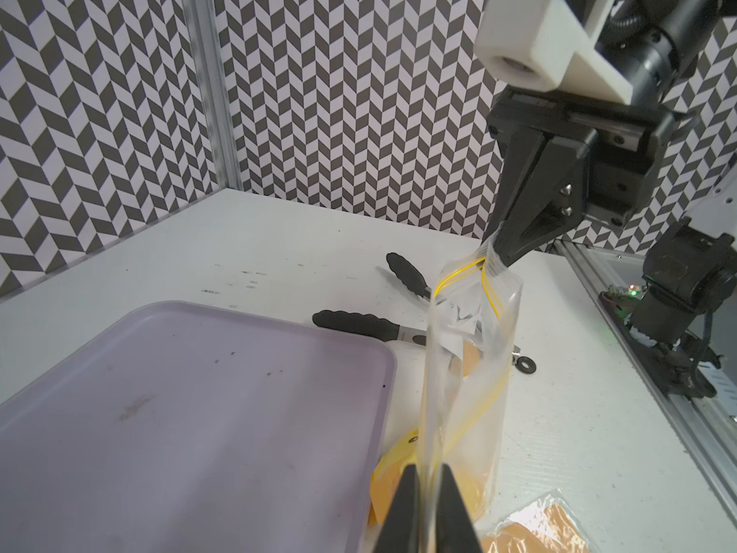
Query: Please report the distance between the lens and point (723, 232). Round it. Use a full sentence.
Result: From the lens, point (723, 232) is about 28 cm away.
Query: Estimate the distance from the camera to point (166, 287). Round it. Use a full sentence.
Result: Point (166, 287) has a depth from the camera of 41 cm.
Query: camera-to-point (240, 103) minus camera-to-point (405, 262)? Round it. Use a full sentence.
Result: The extra depth of point (240, 103) over point (405, 262) is 23 cm.
